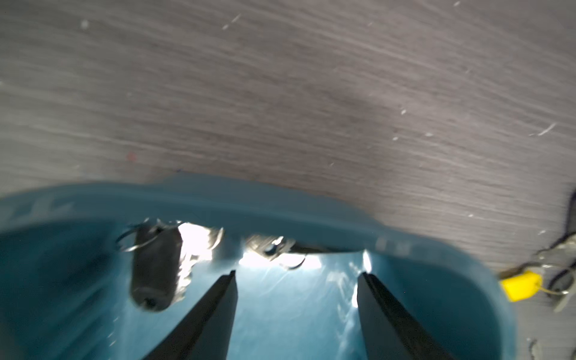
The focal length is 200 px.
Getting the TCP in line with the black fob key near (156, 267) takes 6 centimetres to the left and 1 centimetre up.
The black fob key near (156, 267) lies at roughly 9 centimetres from the camera.
